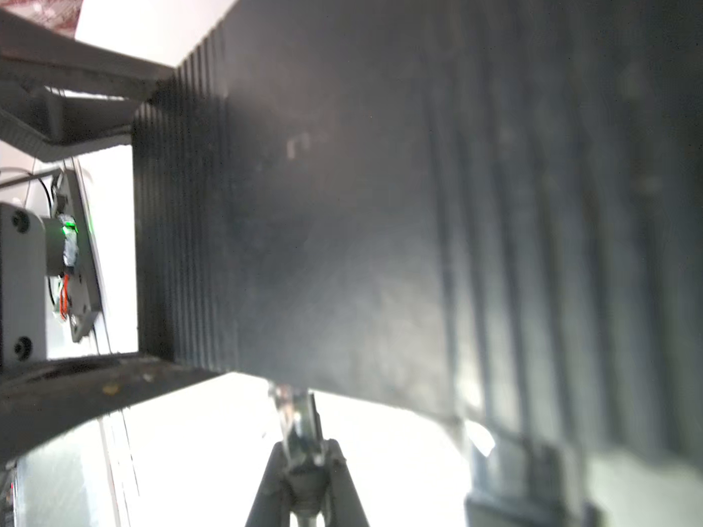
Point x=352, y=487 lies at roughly 8 centimeters from the camera.
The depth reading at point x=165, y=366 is 8 centimeters.
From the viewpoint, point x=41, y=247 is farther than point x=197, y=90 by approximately 5 centimeters.
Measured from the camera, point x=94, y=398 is 7 centimeters away.
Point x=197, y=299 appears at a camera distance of 7 centimeters.
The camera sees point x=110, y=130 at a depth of 10 centimeters.
